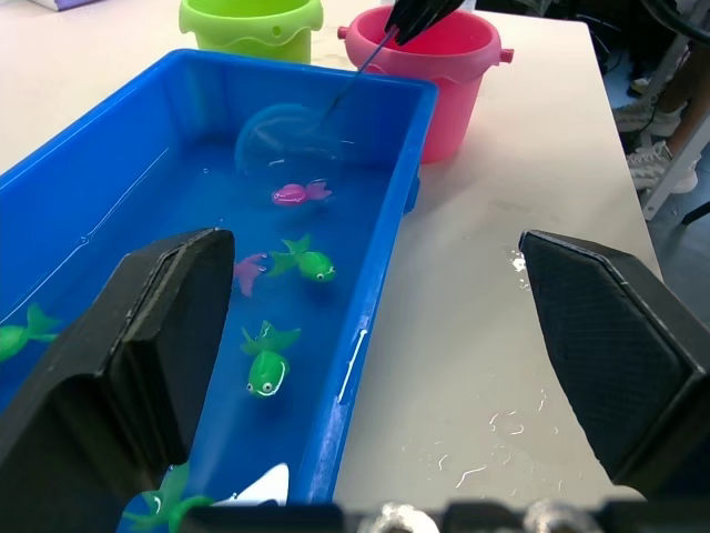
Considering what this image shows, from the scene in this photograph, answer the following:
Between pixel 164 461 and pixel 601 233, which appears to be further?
pixel 601 233

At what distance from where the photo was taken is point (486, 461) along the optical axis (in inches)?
7.31

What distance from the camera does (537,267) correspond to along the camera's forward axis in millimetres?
93

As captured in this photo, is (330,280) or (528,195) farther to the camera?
(528,195)

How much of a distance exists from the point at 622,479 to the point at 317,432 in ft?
0.27

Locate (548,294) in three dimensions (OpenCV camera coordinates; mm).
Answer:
(40, 6, 88)

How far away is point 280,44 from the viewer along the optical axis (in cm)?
31.8

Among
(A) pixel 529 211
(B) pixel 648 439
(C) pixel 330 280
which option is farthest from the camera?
(A) pixel 529 211

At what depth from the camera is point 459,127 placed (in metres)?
0.33

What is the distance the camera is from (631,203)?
0.33 metres

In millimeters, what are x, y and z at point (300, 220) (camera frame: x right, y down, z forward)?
(-33, -28, 274)

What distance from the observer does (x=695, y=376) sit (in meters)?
0.05

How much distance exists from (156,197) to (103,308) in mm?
256

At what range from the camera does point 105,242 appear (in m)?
0.26

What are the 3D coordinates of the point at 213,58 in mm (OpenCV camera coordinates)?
(-95, -141, 294)

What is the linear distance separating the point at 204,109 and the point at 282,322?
0.19m

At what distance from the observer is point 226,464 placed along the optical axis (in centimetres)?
17.3

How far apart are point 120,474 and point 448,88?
0.28 metres

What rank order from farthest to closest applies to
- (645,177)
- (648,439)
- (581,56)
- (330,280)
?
(645,177)
(581,56)
(330,280)
(648,439)

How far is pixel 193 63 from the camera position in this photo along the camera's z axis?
298 mm

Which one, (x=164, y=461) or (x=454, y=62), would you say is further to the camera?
(x=454, y=62)

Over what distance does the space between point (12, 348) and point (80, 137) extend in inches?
4.55

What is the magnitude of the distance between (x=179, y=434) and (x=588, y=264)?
72 millimetres
